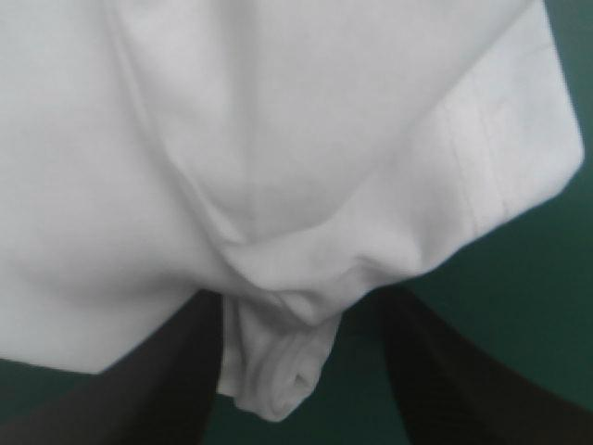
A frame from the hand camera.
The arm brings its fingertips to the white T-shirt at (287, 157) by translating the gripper 0.3 centimeters left, 5.2 centimeters up and 2.3 centimeters back.
